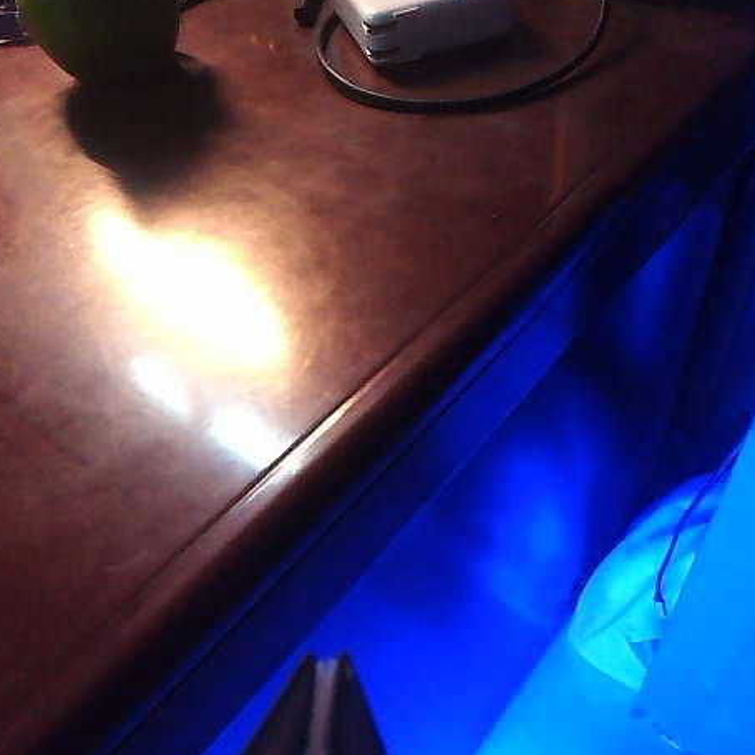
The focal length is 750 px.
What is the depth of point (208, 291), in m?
0.27
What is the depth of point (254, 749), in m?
0.08
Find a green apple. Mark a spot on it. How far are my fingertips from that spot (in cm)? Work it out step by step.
Where the fingertips would meet: pixel (325, 668), depth ≈ 9.6 cm
Green apple: pixel (108, 29), depth ≈ 36.7 cm
Forward = object depth − fingertip depth = 36.7 − 9.6 = 27.1 cm
Right of the fingertips ≈ -13.0 cm
Down from the fingertips ≈ -20.4 cm
Straight-line distance = √(forward² + right² + down²) = √(27.1² + (-13.0)² + (-20.4)²) = 36.3 cm
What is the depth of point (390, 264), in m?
0.28
